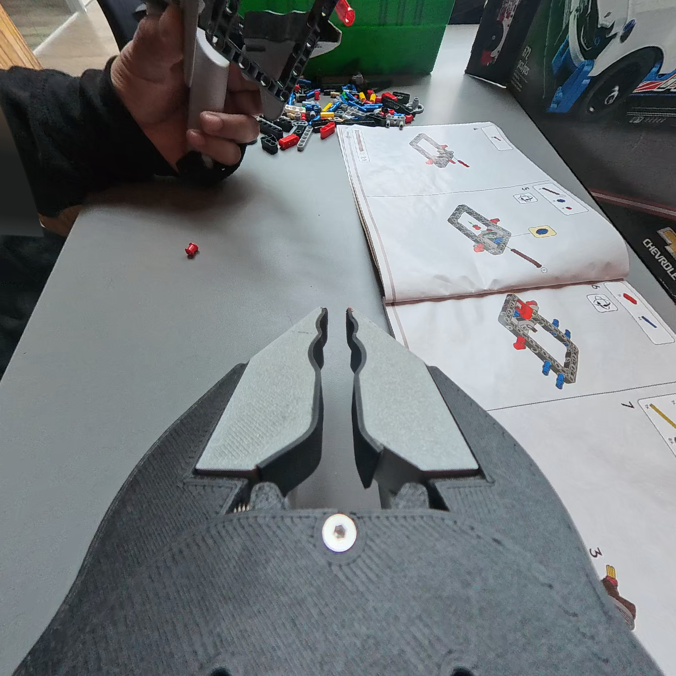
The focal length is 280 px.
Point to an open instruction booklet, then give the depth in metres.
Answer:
(494, 257), 0.223 metres

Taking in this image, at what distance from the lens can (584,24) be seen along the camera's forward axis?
0.28 meters

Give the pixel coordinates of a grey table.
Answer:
[205,329]

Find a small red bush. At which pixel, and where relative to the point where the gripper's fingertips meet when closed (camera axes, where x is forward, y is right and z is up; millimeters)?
(191,249), offset (73, -116, 56)

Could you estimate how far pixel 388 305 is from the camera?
0.20 metres

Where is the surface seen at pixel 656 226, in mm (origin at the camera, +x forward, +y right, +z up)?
(227, 255, 89)

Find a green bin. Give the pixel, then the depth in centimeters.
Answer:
(383,43), 38.7 centimeters

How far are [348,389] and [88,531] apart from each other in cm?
14.6

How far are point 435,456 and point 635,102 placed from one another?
0.37 meters

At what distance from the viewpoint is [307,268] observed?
227mm

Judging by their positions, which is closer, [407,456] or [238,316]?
[407,456]

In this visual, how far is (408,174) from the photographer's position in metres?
0.29

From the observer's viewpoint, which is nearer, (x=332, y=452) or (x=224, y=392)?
(x=224, y=392)

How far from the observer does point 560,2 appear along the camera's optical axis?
310 millimetres

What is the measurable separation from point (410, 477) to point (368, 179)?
29.4 centimetres

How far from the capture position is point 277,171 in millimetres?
293

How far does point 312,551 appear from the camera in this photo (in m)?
0.05

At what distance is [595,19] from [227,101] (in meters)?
0.36

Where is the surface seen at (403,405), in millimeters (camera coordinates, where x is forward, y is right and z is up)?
(81, 19, -19)

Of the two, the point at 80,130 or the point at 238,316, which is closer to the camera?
the point at 238,316

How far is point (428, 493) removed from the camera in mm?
61
